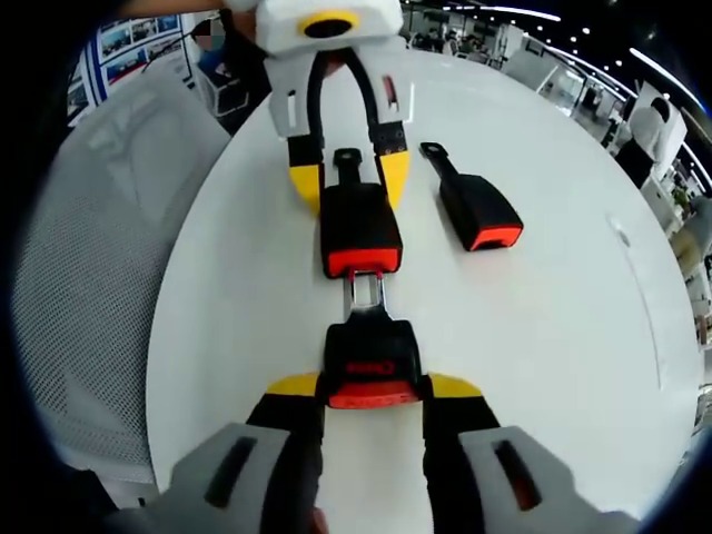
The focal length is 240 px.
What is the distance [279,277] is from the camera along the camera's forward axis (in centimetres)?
15.9

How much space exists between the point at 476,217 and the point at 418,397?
12.4cm

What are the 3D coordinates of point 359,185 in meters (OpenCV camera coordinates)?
(-0.003, -0.067, 0.171)

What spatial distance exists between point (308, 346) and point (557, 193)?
0.345 metres

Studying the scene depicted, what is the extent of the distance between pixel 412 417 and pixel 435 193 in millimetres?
185

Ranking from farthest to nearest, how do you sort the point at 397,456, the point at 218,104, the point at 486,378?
the point at 218,104 > the point at 486,378 > the point at 397,456

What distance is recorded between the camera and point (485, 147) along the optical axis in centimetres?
26.0

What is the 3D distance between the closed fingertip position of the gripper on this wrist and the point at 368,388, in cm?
2.4

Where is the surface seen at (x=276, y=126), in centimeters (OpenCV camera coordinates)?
(-5.8, -9.8, 12.8)

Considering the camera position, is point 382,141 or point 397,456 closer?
point 397,456

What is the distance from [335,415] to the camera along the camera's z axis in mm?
115

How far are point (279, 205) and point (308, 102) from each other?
0.323 ft

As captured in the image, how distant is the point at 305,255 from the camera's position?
6.63 inches

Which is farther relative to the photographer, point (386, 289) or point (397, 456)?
point (386, 289)

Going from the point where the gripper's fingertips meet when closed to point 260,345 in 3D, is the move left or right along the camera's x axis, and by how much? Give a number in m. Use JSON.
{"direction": "left", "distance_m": 0.069}

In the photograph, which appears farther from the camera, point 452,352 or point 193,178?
point 193,178

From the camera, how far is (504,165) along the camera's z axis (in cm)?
24.0

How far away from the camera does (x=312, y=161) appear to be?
5.73 inches

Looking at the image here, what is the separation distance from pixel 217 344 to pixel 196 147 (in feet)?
0.890

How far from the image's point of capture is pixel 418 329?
14.1 cm

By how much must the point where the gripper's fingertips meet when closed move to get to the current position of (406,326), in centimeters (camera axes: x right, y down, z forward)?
(2.0, -3.2, 0.0)

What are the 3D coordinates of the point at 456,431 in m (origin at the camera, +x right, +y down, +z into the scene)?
(0.031, 0.052, 0.060)

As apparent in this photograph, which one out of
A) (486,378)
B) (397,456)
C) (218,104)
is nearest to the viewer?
(397,456)

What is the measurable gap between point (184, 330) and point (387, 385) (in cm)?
15.2

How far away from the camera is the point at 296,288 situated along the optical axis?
0.155 meters

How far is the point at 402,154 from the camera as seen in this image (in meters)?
0.145

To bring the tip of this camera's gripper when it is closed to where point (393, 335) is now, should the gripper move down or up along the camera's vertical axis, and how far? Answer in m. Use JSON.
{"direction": "up", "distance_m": 0.029}
